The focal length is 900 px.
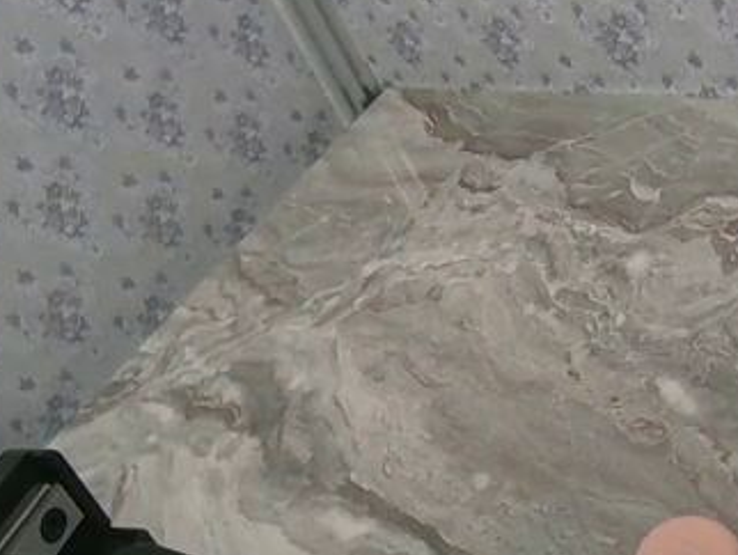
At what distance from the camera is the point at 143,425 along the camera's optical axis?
0.658m

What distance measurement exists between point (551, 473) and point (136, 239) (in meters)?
0.470

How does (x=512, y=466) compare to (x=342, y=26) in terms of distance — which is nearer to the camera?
(x=512, y=466)

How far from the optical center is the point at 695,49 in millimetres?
637

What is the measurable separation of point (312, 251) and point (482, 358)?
22.2 cm

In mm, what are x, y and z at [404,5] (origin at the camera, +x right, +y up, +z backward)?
(33, 240, -810)

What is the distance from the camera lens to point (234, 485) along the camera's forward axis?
22.29 inches

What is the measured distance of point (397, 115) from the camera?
82.5 centimetres

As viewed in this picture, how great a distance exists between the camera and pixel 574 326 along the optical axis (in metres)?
0.528

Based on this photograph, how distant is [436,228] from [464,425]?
0.199m

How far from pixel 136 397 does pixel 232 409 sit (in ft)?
0.335

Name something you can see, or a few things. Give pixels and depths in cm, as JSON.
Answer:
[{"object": "table", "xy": [663, 313], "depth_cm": 50.1}]

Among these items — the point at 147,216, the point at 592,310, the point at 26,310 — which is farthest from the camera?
the point at 147,216

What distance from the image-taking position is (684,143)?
0.606 m

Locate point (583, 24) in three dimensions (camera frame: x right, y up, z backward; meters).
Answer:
(0.166, 0.196, -0.690)

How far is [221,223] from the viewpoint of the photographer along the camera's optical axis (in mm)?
856

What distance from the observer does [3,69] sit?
71.1cm

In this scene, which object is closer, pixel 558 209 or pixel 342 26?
pixel 558 209
